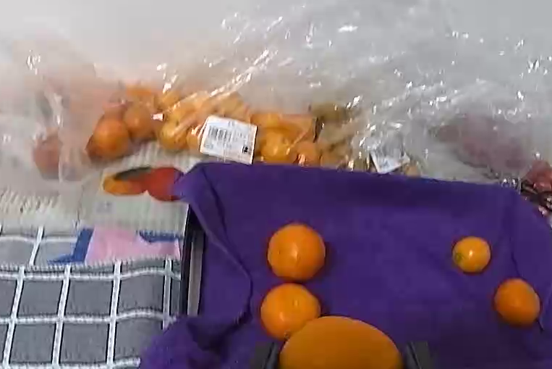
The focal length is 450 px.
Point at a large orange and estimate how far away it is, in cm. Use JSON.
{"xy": [294, 246], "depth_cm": 32.3}
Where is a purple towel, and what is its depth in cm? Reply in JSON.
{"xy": [390, 233], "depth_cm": 40.5}
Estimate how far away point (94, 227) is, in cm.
33.4
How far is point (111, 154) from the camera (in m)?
0.39
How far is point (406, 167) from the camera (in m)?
0.45
